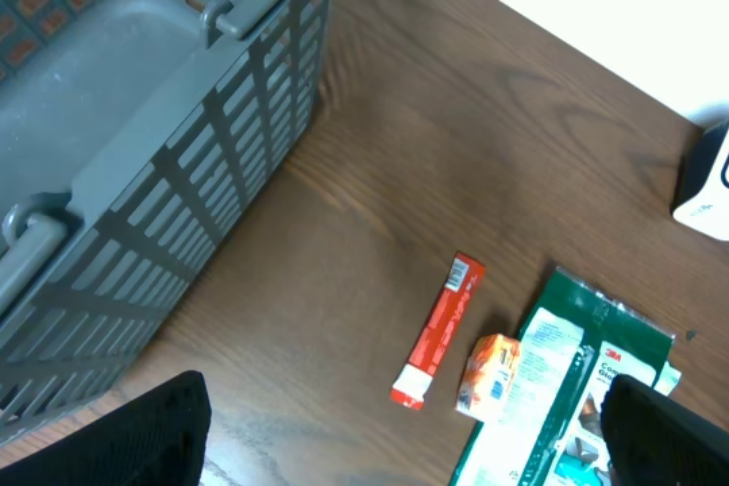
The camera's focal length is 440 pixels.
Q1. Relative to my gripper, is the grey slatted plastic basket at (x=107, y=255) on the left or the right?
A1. left

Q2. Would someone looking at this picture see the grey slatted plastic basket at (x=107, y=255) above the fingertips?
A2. yes

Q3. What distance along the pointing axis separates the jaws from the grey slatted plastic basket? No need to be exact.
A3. approx. 112 millimeters

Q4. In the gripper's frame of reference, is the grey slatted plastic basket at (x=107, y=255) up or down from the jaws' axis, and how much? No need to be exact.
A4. 24 millimeters down

